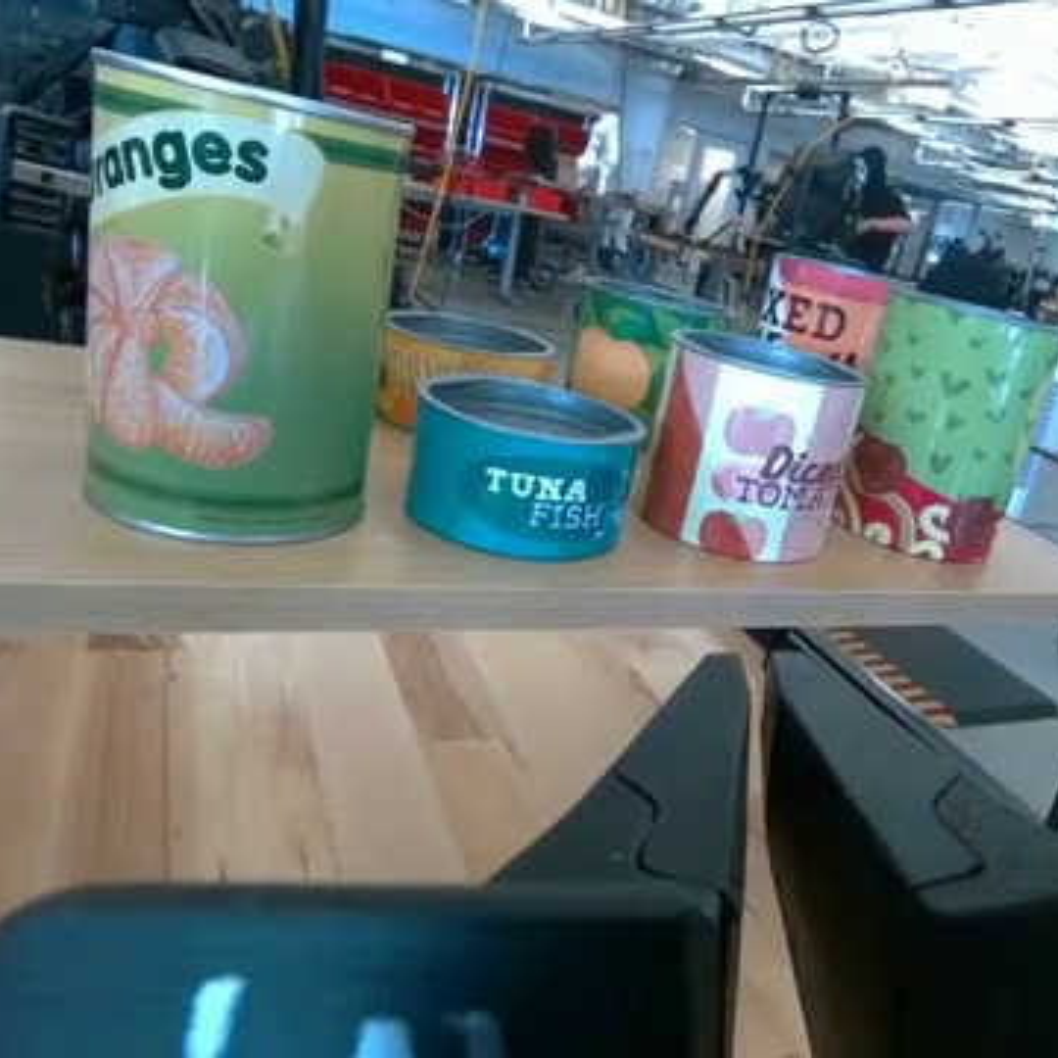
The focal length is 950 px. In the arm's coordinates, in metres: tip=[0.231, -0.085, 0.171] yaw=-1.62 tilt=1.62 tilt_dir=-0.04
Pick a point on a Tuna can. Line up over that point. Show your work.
Tuna can: pixel (521, 465)
Going straight down, the gripper lands: below the image
Offset right in the image ~ -0.046 m
Offset up in the image ~ 0.157 m
Image right, in the arm's axes = (cos(yaw), sin(yaw)) = (cos(-1.62), sin(-1.62)) = (-0.049, -0.999)
Image up, in the arm's axes = (-sin(yaw), cos(yaw)) = (0.999, -0.049)
Move = offset right * image right + offset up * image up = -0.046 * (-0.049, -0.999) + 0.157 * (0.999, -0.049) = (0.159, 0.038) m
New position = tip + move = (0.231, -0.085) + (0.159, 0.038) = (0.390, -0.047) m
Length of the move = sqrt(0.159**2 + 0.038**2) = 0.163 m
Lined up before moving (within 0.02 m)? 0.163 >= 0.02, so no
